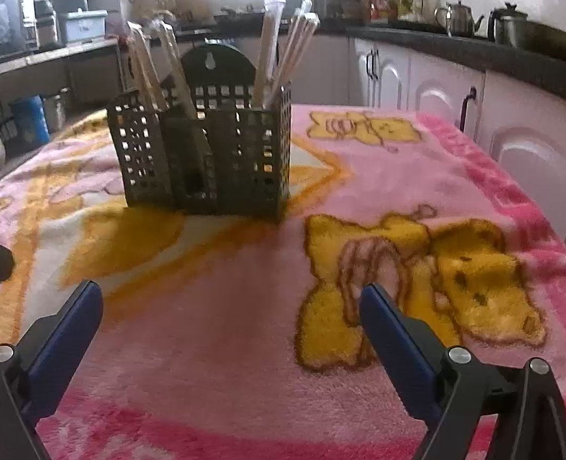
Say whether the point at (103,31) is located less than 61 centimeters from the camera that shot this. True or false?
false

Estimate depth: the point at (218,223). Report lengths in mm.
305 millimeters

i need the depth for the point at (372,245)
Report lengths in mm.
276 millimeters

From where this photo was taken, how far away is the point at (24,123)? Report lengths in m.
0.875 meters

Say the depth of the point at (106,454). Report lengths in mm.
125 millimeters

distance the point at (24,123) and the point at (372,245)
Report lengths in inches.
48.7 inches

